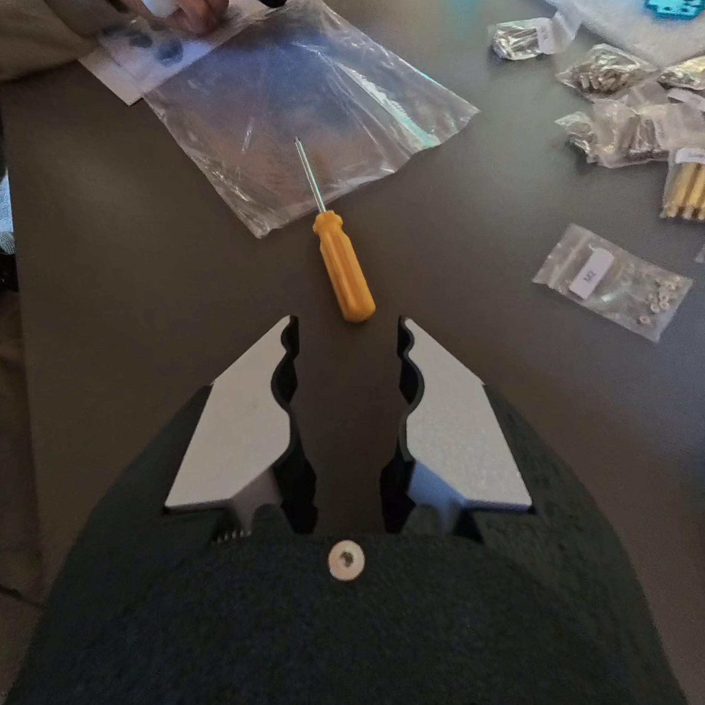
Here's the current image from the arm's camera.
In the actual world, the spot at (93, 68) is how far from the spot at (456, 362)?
around 42.5 cm

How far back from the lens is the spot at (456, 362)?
around 10.3 cm

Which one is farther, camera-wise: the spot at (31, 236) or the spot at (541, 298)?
the spot at (31, 236)

